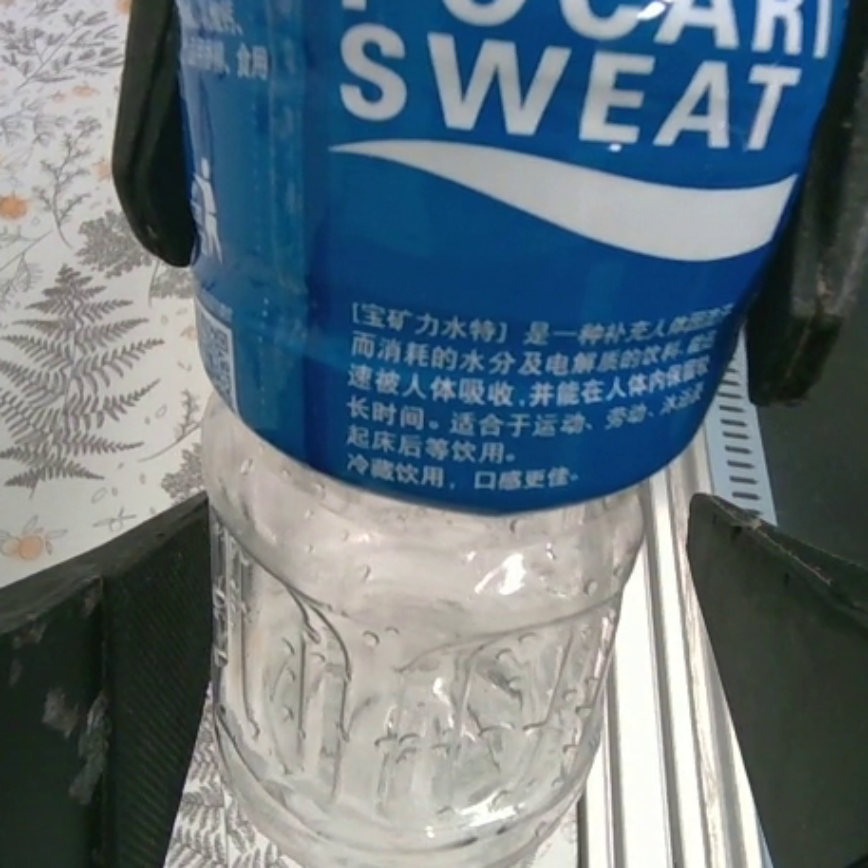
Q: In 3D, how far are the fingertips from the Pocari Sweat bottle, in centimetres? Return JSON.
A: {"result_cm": 10.4}
